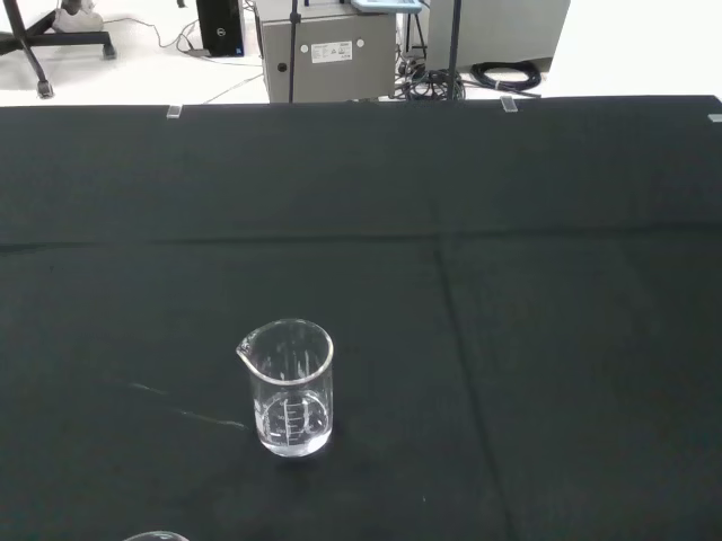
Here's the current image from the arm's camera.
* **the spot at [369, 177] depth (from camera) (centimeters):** 89.0
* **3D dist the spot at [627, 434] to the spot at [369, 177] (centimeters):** 45.3
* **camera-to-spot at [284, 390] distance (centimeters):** 51.8
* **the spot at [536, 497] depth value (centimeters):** 54.3
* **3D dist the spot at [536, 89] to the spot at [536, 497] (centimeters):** 209.9
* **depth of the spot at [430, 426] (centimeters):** 59.2
